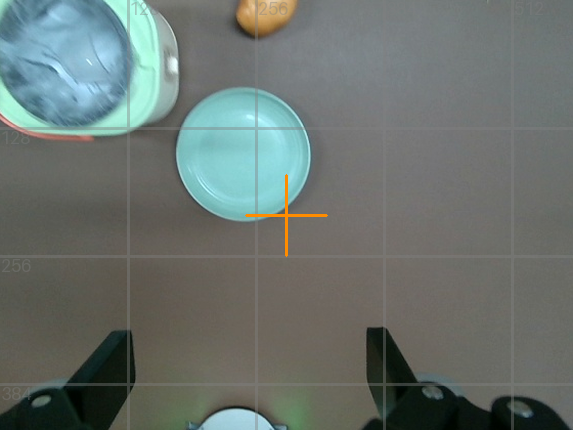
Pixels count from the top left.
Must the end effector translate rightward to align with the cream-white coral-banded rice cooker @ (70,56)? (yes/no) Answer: No
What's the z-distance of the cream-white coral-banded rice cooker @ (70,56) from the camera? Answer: 39.0 centimetres from the camera.
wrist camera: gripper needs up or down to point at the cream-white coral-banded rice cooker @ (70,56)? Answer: Move the hand up.
